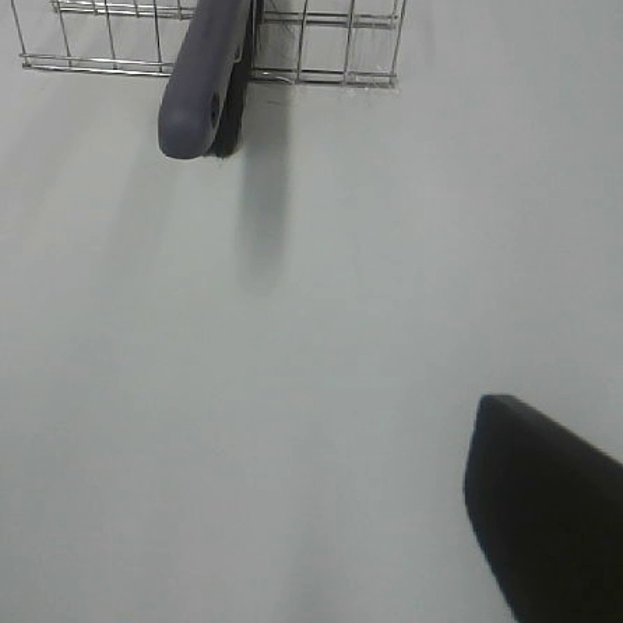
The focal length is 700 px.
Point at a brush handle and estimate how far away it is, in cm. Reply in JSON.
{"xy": [193, 98], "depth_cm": 33.6}
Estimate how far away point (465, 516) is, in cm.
34.7
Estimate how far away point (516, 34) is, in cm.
57.7
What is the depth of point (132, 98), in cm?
54.1
